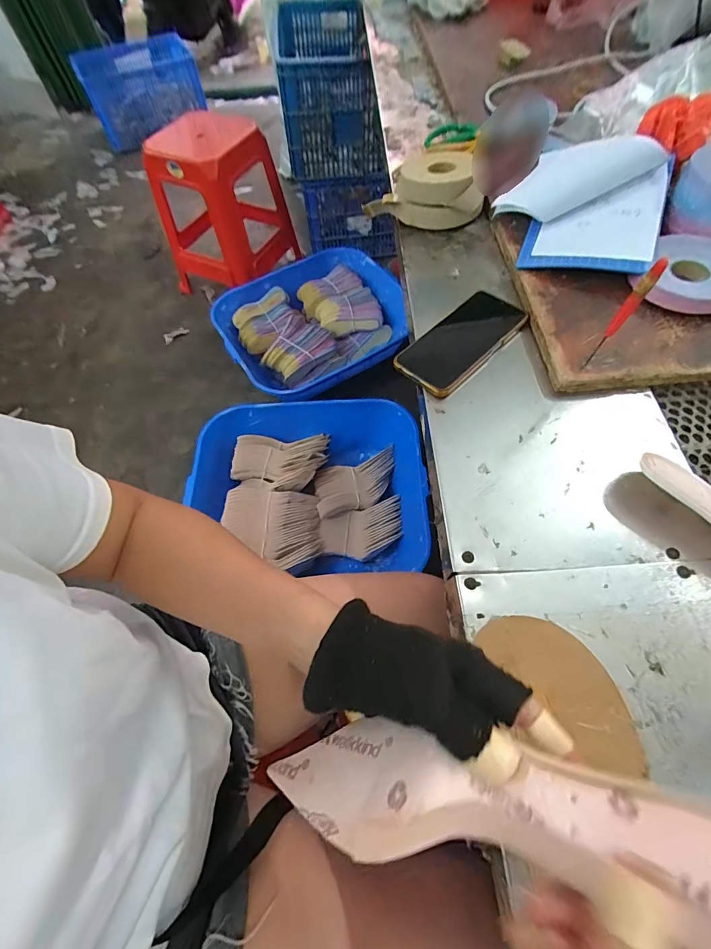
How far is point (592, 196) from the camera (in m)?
0.48
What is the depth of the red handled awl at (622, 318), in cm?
35.8
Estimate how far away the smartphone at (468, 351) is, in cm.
45.9
